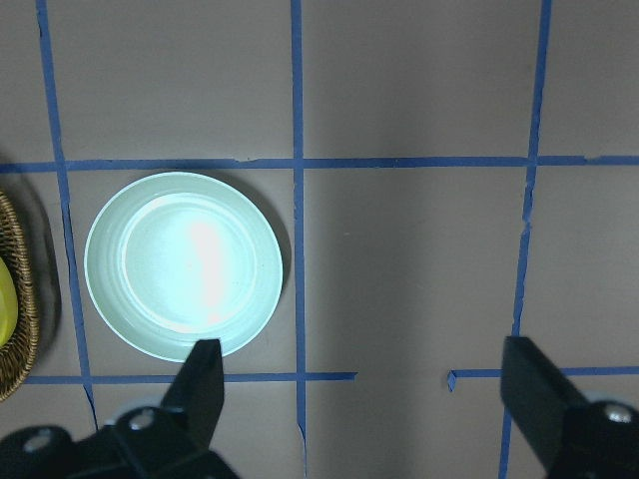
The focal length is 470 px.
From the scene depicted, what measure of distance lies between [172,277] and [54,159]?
16.6 centimetres

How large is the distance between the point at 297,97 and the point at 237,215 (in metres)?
0.131

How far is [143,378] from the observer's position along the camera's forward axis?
52.2cm

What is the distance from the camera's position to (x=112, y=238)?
1.554 feet

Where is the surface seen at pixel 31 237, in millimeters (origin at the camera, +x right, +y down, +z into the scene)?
(-308, 0, 485)

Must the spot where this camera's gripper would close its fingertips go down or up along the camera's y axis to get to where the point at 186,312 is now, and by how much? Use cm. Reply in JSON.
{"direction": "down", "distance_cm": 4.2}

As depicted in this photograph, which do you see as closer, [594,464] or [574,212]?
[594,464]

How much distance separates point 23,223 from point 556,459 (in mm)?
536

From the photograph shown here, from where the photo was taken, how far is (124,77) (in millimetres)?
453

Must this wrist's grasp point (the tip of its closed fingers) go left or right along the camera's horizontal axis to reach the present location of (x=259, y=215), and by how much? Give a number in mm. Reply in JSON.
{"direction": "left", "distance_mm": 79}

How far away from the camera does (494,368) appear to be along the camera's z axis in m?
0.531

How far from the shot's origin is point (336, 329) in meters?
0.515

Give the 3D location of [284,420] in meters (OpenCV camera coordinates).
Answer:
(-0.050, 0.212, 0.539)

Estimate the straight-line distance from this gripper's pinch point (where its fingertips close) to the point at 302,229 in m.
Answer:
0.335

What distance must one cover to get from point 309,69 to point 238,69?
6.9 centimetres

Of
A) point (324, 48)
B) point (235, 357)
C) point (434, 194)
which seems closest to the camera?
point (324, 48)

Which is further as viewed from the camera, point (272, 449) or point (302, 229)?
point (272, 449)

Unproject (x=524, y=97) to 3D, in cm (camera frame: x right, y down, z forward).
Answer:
(19.6, -14.0, 46.4)

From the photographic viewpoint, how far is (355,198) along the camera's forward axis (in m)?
0.483

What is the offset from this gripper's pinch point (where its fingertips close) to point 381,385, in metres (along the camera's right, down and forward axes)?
(0.051, 0.130, 0.373)

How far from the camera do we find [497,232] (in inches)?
19.47

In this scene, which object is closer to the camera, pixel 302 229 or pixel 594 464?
pixel 594 464

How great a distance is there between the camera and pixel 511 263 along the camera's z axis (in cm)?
50.3

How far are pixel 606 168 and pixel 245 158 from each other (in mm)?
372

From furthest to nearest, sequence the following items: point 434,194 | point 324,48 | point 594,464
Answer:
point 434,194 > point 324,48 > point 594,464

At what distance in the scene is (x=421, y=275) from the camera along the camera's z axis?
503mm

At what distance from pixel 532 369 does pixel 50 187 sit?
49.3cm
